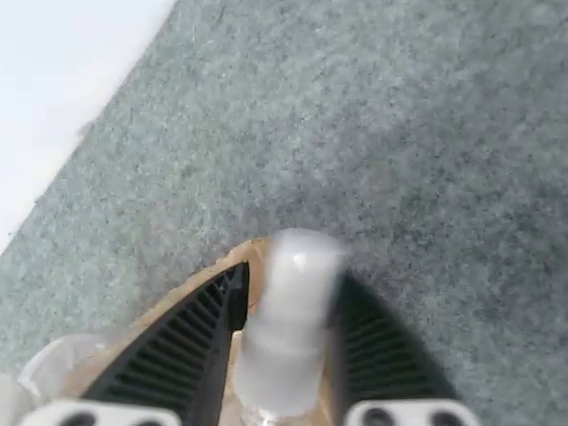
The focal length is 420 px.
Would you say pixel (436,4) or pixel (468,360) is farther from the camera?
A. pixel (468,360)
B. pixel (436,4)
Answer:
B
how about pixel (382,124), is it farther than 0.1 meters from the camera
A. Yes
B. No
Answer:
A
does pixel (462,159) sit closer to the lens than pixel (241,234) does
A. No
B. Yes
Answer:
B
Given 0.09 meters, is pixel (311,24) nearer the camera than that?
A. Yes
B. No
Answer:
B
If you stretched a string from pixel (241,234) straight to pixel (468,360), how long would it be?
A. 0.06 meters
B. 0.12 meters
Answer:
B
